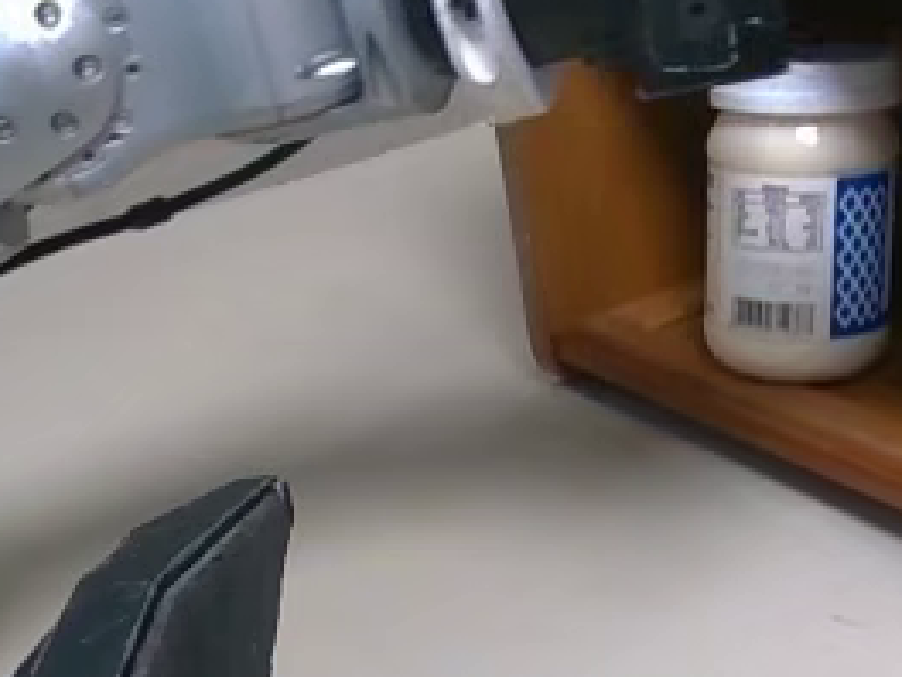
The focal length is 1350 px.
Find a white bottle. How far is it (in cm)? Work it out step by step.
Pixel: (801, 217)
Opposite edges: (794, 382), (806, 64)
Apparent size = √((806 − 794)² + (382 − 64)²) = 318 px
Physical size ≈ 8.7 cm
Distance from the camera = focal length × physical size / apparent size = 1350 × 8.7 / 318 = 36.9 cm
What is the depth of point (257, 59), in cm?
26.0
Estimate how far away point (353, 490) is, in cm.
40.4
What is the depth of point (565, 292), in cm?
45.8
